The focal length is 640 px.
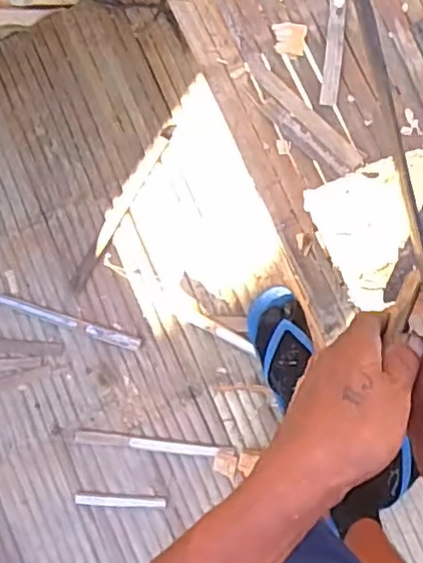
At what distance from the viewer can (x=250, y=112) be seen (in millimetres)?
767

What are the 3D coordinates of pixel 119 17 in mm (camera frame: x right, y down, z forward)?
(-191, -550, 1318)

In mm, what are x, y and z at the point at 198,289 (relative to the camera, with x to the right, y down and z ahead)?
(-22, 12, 1249)

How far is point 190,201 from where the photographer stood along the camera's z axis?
124.8 cm

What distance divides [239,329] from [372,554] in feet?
1.440

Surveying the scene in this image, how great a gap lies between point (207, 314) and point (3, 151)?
54.1cm

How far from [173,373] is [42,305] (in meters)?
0.299

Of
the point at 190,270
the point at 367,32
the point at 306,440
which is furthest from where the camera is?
the point at 190,270

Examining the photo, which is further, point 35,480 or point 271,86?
point 35,480

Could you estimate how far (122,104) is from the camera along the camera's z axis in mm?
1299

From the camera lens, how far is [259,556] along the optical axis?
1.041 feet

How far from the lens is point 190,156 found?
125.0 centimetres

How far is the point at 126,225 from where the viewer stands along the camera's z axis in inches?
50.36

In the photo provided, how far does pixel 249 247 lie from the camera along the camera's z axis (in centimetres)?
122.6

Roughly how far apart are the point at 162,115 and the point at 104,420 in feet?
1.981

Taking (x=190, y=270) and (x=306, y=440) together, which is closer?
(x=306, y=440)

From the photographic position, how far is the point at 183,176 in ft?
4.119

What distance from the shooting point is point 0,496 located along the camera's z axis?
133.7 cm

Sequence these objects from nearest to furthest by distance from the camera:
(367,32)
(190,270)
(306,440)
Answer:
(306,440)
(367,32)
(190,270)

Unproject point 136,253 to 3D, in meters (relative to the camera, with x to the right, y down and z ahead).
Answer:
(-0.144, -0.056, 1.274)

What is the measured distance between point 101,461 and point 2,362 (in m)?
0.278

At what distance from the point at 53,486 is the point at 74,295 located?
1.212 ft
